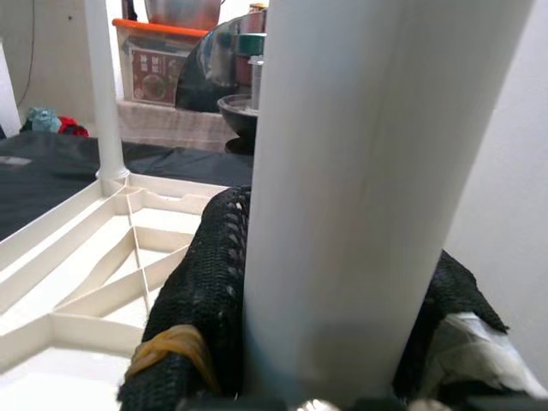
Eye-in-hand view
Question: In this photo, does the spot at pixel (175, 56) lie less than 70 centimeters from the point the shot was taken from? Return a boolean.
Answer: false

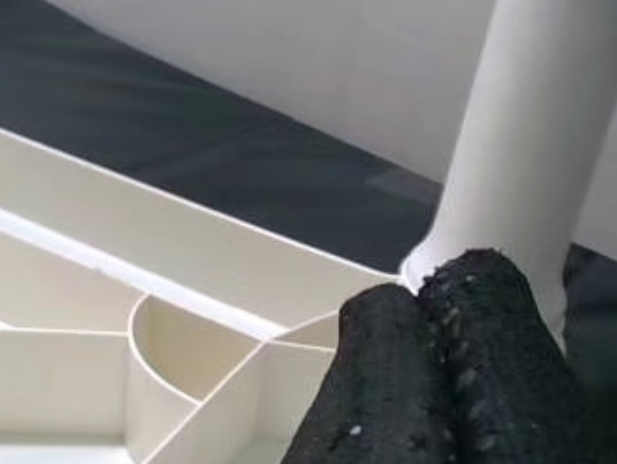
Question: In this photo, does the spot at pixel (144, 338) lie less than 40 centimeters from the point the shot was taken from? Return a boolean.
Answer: true

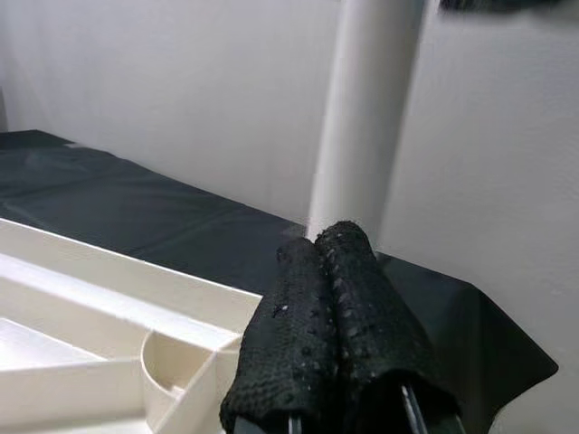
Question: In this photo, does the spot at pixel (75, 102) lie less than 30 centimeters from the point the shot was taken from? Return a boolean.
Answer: false

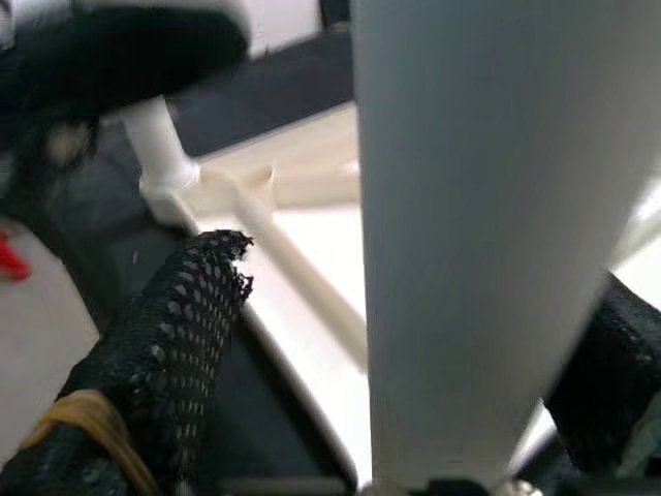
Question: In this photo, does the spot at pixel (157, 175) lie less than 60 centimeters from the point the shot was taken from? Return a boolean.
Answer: true

